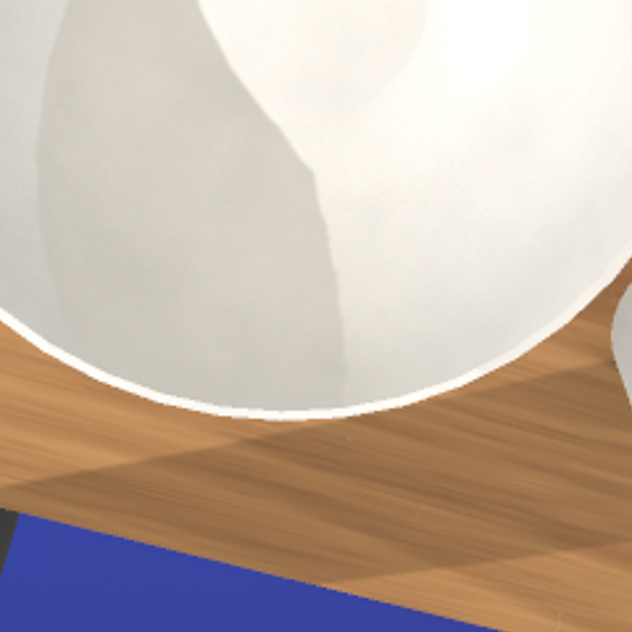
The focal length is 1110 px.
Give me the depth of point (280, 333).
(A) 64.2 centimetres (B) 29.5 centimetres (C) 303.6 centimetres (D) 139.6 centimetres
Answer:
(B)
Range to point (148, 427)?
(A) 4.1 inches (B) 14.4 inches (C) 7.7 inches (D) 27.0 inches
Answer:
(B)
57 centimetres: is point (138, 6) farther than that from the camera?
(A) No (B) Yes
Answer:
(A)
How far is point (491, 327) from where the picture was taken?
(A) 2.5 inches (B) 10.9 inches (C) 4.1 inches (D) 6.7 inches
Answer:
(B)
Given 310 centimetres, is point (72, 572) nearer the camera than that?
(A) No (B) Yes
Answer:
(B)
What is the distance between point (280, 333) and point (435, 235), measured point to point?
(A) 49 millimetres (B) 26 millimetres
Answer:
(A)
